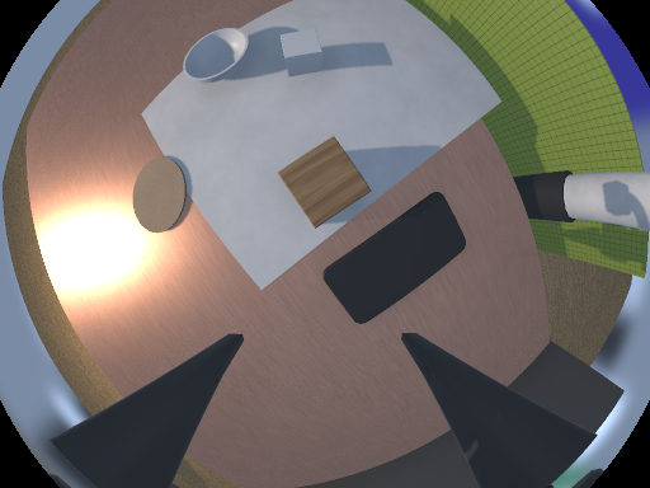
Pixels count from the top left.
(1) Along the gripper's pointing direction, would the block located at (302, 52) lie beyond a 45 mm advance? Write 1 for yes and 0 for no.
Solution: 1
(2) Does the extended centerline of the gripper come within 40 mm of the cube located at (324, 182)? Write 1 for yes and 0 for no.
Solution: 0
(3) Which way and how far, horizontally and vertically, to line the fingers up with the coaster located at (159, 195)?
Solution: 194 mm left, then 100 mm up
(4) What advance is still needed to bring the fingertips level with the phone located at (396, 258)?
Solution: 111 mm
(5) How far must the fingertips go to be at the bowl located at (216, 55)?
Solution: 329 mm
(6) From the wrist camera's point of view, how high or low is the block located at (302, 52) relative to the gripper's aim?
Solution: 234 mm up
